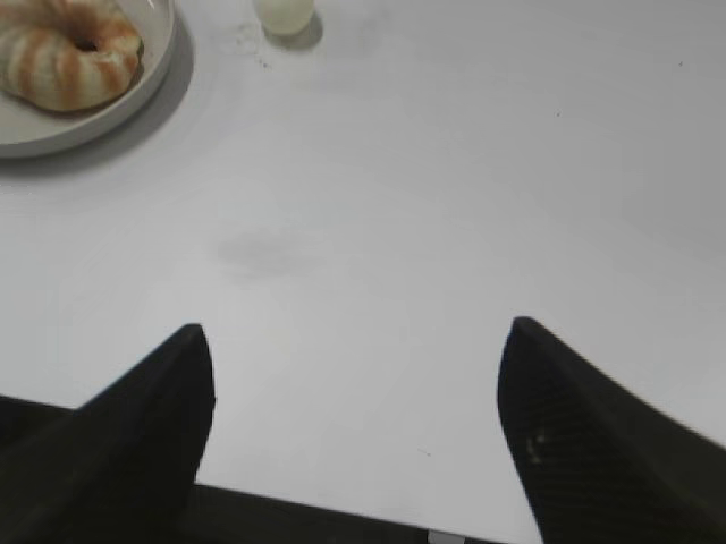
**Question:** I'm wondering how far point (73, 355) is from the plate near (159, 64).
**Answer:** 204 mm

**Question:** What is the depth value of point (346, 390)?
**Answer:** 326 mm

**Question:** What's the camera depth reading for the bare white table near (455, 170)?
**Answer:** 397 mm

